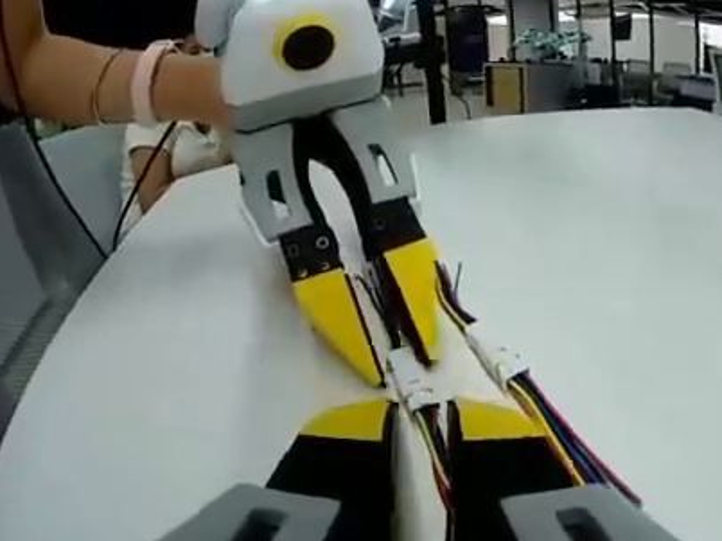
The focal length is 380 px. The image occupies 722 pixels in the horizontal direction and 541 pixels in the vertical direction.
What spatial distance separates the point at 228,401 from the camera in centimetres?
14.8

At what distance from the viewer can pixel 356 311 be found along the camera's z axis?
0.14 metres

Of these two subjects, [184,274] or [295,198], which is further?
[184,274]

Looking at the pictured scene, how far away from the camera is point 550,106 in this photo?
13.486 ft

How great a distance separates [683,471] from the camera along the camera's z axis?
2.96 inches

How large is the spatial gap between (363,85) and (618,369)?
17.0 centimetres

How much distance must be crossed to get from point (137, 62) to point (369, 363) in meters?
0.25

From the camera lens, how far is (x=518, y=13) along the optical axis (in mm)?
4662

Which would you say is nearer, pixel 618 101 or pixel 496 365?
pixel 496 365

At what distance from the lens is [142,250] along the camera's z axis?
30.6cm

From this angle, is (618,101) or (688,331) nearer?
(688,331)

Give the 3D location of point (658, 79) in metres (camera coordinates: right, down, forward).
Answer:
(3.627, -2.308, 3.148)

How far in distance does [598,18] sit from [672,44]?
127.6 cm

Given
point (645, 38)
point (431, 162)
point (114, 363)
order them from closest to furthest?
point (114, 363), point (431, 162), point (645, 38)

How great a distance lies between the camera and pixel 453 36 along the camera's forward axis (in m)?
4.90

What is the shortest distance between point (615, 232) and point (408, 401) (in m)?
0.18

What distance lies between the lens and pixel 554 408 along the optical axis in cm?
11.2

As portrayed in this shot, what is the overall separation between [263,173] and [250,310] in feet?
0.25

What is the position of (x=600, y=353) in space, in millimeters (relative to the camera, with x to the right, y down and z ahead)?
(97, 37, 131)

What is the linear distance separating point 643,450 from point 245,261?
0.816ft

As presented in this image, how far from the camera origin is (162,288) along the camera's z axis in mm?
240

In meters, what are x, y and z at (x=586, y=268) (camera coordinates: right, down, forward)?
(0.123, 0.001, 0.181)

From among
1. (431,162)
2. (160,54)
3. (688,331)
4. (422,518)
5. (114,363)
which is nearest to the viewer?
(422,518)
